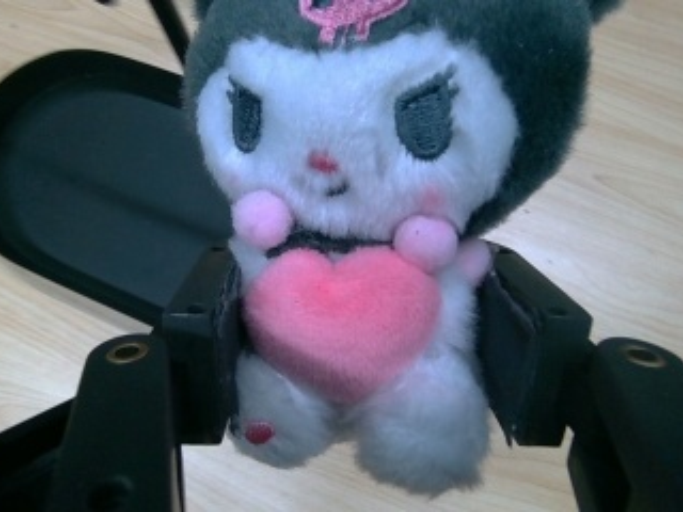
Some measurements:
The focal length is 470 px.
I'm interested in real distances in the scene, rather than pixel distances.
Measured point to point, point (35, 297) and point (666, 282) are 41 cm apart.
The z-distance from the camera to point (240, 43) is 7 cm.
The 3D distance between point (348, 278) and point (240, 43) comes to 4 cm.
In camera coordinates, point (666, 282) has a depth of 30 cm.
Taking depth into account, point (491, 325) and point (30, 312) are 32 cm apart.
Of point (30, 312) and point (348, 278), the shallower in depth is point (348, 278).
